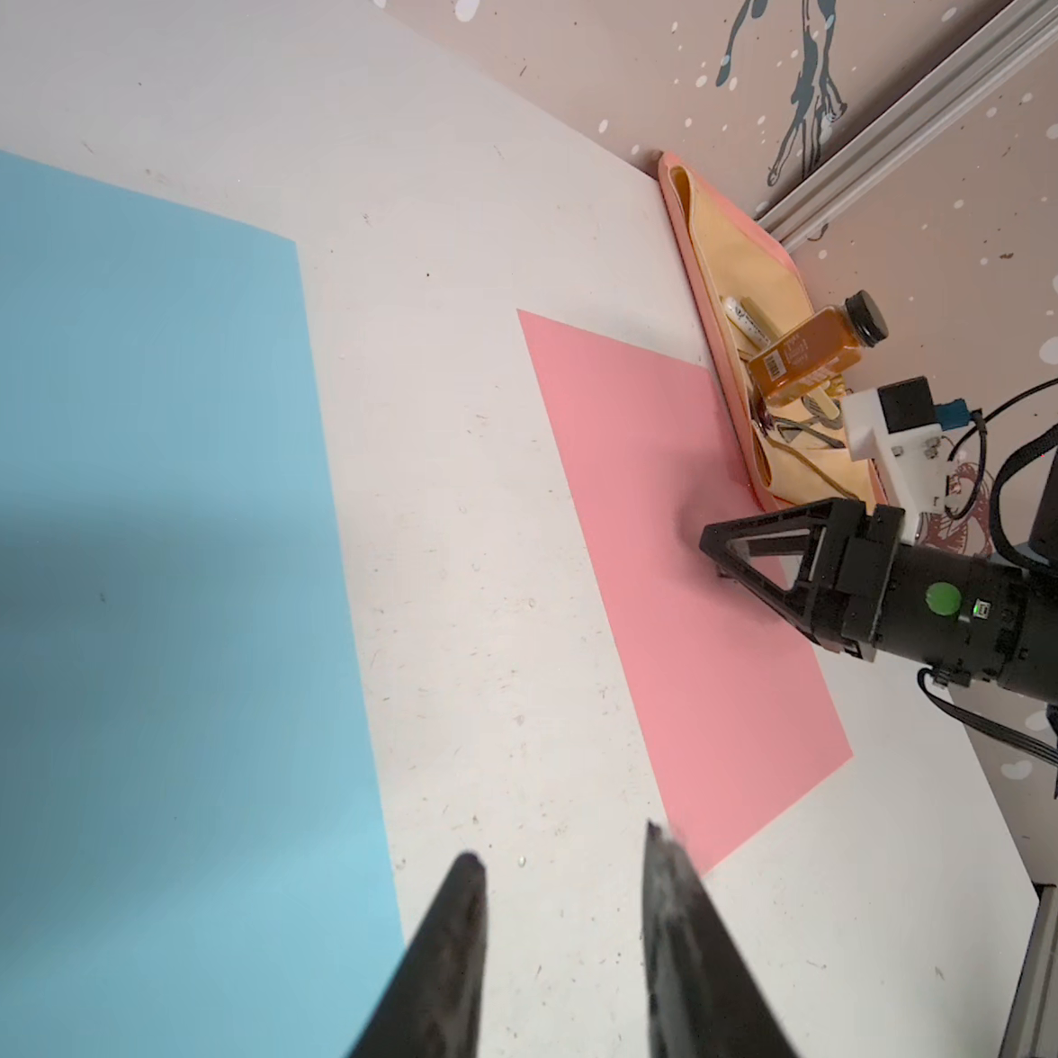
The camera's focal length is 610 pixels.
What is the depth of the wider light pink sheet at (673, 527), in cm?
35.4
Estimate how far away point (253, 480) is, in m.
0.211
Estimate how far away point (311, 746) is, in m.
0.192
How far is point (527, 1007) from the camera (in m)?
0.207
